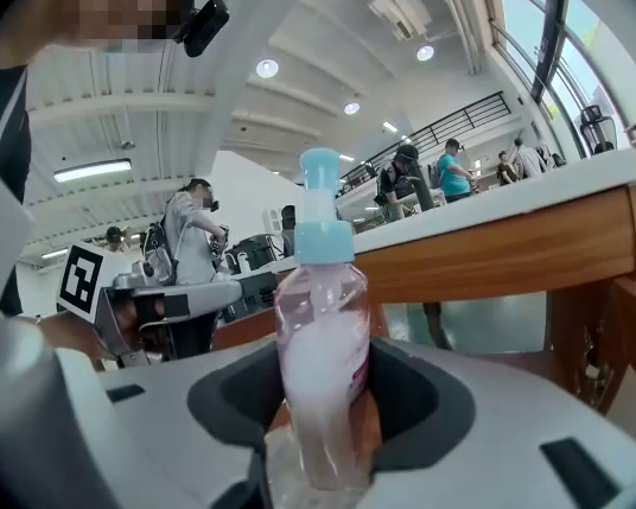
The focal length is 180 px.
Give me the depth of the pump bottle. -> ~7.1 cm
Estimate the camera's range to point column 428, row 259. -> ~17.2 cm
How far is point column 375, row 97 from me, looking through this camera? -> ~510.9 cm
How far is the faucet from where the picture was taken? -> not in the image
